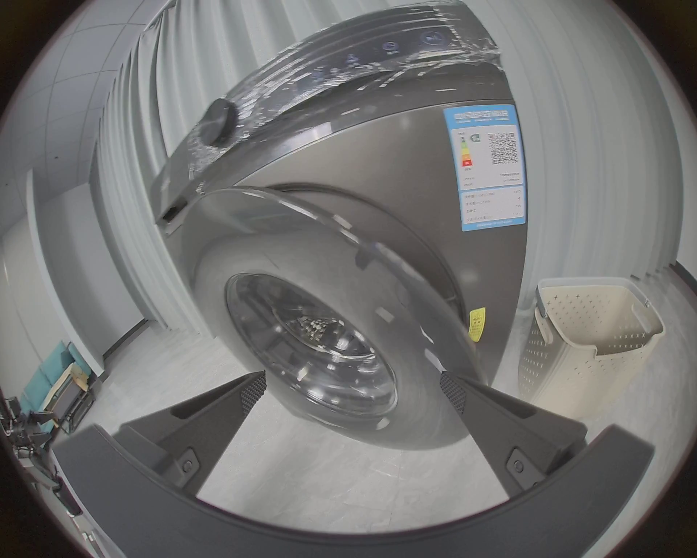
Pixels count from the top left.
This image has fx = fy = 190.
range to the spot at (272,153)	16.9 centimetres
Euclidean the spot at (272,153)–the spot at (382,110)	11.8 centimetres
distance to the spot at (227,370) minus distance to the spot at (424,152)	79.7 centimetres
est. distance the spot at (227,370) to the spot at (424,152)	129.9 centimetres
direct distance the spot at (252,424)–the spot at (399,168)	93.8 centimetres
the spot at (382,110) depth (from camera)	12.7 centimetres
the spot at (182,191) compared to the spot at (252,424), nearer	the spot at (182,191)
